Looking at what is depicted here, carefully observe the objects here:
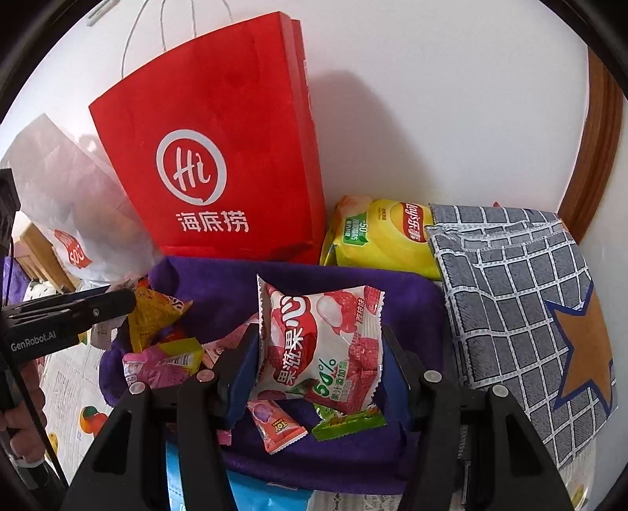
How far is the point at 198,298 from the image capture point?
277 mm

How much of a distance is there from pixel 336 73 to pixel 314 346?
0.934 ft

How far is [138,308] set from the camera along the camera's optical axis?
18.8 cm

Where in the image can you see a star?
(586, 350)

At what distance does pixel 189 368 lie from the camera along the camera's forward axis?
0.554ft

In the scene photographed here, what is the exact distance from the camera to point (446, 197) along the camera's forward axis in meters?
0.319

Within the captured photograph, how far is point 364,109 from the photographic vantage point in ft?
0.807

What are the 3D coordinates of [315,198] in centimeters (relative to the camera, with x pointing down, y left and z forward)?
(-7.1, 0.3, 24.2)

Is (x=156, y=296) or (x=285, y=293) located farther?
(x=285, y=293)

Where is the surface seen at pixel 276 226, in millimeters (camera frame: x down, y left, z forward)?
(-40, 41, 231)

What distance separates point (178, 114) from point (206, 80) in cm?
4.2

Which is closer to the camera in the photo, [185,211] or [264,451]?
[264,451]

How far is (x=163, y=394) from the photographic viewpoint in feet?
0.211

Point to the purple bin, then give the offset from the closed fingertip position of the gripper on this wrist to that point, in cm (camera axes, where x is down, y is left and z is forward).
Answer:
(298, 283), offset (-1.9, 2.4, 13.5)

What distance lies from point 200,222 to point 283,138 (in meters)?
0.140

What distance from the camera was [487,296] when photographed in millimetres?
201

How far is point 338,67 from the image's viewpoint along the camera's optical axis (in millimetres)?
208

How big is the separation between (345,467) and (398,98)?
0.386 m

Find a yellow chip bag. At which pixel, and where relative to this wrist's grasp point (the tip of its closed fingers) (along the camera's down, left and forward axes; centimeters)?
(384, 239), offset (-6.8, -7.3, 13.4)

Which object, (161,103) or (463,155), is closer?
(161,103)
